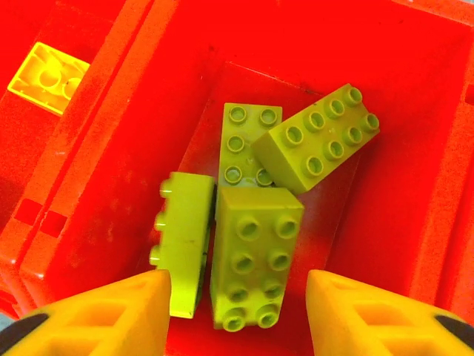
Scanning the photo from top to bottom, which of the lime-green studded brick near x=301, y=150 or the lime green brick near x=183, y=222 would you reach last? The lime green brick
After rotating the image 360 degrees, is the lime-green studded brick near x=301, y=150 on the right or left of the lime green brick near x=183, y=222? Right
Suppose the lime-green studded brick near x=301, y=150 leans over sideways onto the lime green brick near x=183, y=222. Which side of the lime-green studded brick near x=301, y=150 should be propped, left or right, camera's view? Left
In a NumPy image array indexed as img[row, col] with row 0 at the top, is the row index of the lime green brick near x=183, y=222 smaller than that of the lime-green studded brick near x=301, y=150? No
